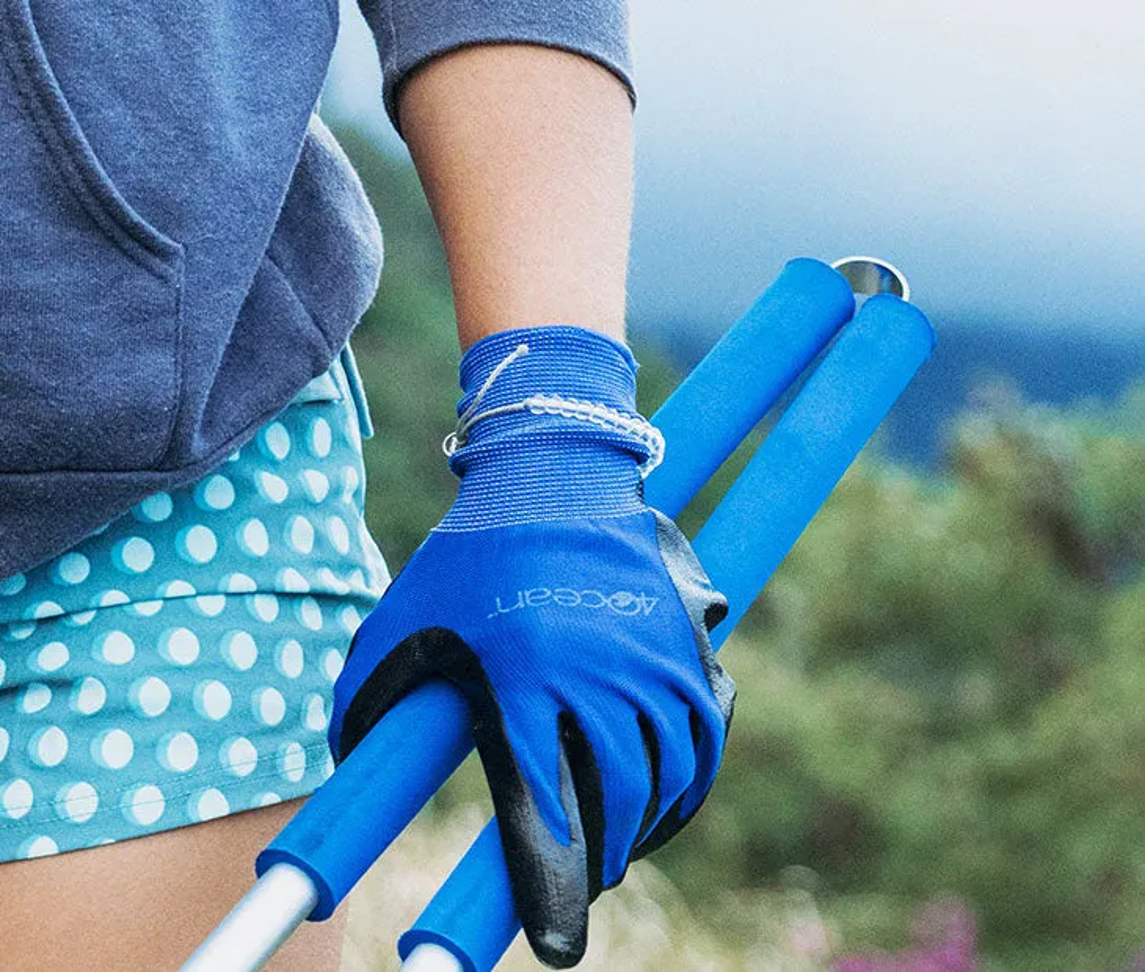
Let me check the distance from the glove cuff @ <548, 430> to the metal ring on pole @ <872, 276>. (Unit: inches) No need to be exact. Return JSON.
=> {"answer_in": 7}
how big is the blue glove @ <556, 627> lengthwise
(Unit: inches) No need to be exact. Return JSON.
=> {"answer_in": 9}
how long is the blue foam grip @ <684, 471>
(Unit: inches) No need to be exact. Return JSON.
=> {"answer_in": 12}
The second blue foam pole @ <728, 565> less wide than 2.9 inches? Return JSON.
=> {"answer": true}
